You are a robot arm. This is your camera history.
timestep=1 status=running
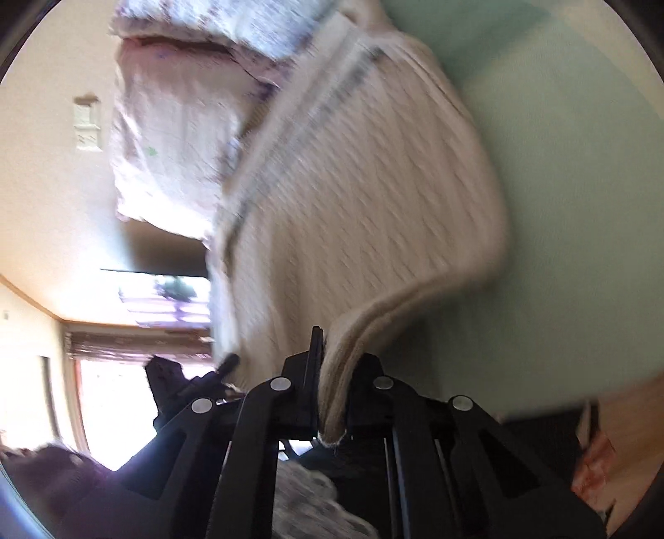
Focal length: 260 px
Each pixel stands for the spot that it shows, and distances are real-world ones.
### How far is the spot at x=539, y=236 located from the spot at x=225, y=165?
52.6 centimetres

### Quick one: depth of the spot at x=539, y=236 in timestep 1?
8.3 centimetres

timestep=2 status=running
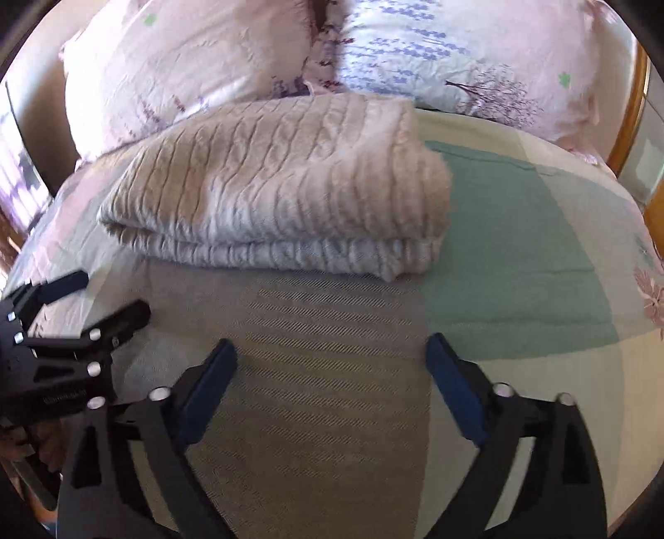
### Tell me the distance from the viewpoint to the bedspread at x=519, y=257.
13.2 centimetres

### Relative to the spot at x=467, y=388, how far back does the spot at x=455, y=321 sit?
4.7 centimetres

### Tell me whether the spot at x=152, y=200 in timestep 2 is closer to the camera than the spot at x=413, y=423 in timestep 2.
no

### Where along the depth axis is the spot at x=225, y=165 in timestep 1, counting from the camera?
46.1 centimetres

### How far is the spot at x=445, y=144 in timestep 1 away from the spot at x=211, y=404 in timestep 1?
15.4 centimetres

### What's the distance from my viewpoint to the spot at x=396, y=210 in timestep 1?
14.4 centimetres

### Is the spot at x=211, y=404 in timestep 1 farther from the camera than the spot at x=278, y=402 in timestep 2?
no

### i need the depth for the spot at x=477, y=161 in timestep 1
9.8 centimetres

